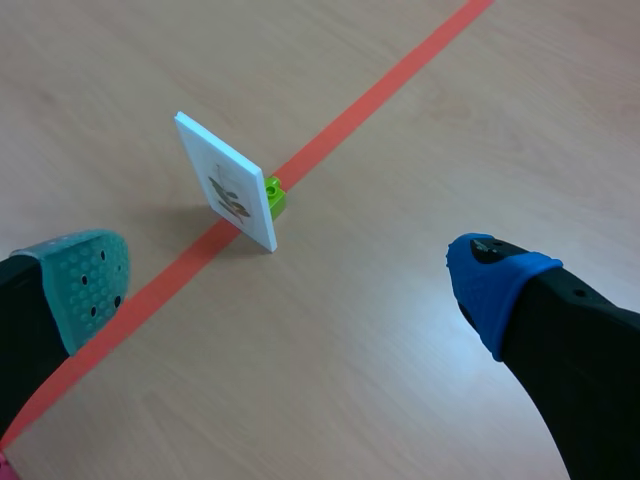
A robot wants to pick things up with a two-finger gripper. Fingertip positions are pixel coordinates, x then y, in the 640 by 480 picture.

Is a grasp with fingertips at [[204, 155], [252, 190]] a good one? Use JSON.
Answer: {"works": false, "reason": "too_narrow"}

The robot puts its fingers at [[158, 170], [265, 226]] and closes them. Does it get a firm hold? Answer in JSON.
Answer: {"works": false, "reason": "slips"}

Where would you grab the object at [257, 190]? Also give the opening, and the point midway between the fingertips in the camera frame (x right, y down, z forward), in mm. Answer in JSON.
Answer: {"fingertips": [[173, 151], [282, 199]], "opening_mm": 79, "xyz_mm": [-62, -39, 240]}

